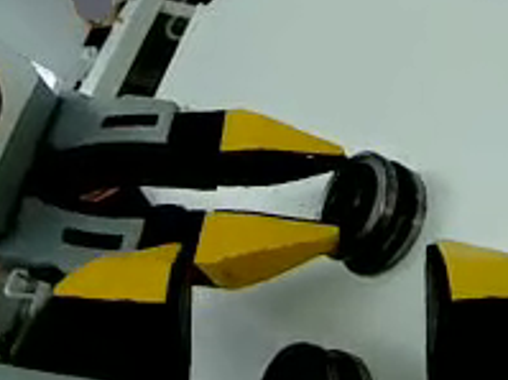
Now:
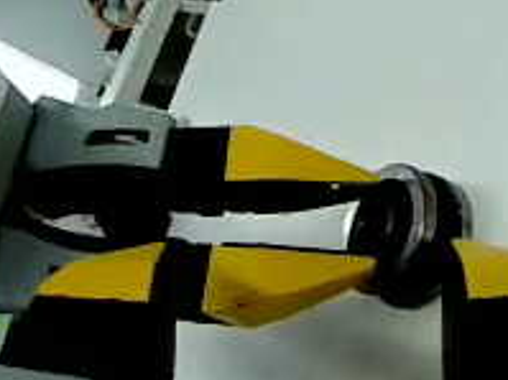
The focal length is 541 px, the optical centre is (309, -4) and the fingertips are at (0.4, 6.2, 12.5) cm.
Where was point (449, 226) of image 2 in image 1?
[407, 205]
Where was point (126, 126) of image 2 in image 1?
[137, 112]
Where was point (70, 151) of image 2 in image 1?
[87, 133]
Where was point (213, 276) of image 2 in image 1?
[204, 239]
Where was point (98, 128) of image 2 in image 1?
[112, 114]
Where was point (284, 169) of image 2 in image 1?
[271, 143]
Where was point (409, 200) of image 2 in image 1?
[375, 181]
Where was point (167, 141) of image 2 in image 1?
[172, 123]
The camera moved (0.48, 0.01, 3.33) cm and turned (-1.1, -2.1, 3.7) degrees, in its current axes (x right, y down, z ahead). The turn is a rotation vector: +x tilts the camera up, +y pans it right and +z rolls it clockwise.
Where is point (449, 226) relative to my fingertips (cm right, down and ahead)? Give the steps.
Same point in image 1: (407, 205)
Lens distortion: too large to triangulate
Depth ≈ 13.5 cm
Right of the camera ≈ 3.8 cm
Down from the camera ≈ 6.3 cm
From the fingertips = (right, down, depth) - fingertips = (3.8, 6.3, 13.5) - (0.4, 6.2, 12.5) = (3.4, 0.1, 1.0) cm
Would the fingertips close on that exact spot? maybe
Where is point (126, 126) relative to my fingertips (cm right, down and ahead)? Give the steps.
Same point in image 1: (137, 112)
Lens distortion: significant, but it mostly cancels in the depth
Corrected for the turn = (137, 112) rotated by (1.1, 2.1, -3.7) degrees = (167, 110)
Parallax in x = 167 - 126 = 41 px
Pixels from centre = 167 - 309 = -142 px
Depth = (focal length * move right - pixels from centre * move ahead) / parallax = (541 * 0.48 - (-142) * 3.33) / 41 = (259.68 - (-472.86)) / 41 = 732.54 / 41 = 17.9 cm
Right of the camera ≈ -6.4 cm
Down from the camera ≈ 4.6 cm
From the fingertips = (right, down, depth) - fingertips = (-6.4, 4.6, 17.9) - (0.4, 6.2, 12.5) = (-6.8, -1.6, 5.4) cm
Would the fingertips close on that exact spot? no
